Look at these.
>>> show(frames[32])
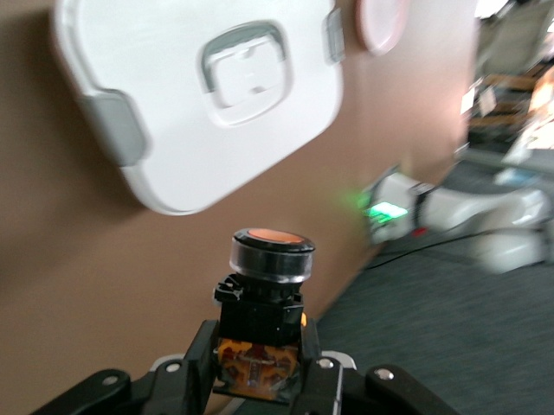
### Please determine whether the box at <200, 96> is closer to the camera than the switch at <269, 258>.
no

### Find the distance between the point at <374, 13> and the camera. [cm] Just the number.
74.8

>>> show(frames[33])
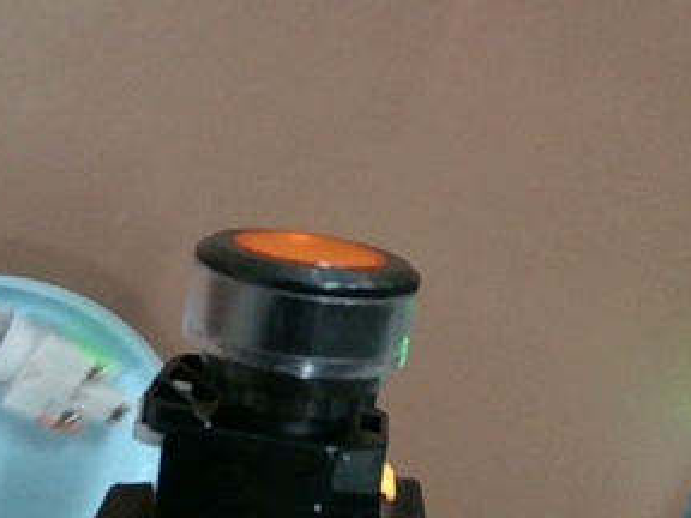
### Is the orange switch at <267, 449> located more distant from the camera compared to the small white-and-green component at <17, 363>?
no

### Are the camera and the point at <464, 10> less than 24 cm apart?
no

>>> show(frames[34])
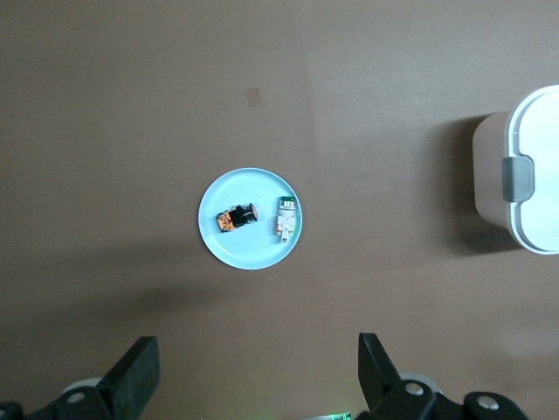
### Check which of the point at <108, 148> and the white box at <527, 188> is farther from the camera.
point at <108, 148>

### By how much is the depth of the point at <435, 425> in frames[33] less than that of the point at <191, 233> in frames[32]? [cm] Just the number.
9.1

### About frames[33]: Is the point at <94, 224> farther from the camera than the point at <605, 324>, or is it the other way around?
point at <605, 324>

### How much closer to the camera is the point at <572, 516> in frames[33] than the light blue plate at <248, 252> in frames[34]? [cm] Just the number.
8.7

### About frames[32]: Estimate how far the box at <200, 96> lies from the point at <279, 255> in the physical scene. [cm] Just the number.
25.8

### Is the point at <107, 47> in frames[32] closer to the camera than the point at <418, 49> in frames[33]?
yes

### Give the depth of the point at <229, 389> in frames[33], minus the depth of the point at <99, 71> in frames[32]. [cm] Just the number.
-12.1

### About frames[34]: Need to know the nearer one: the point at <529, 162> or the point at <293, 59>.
point at <529, 162>

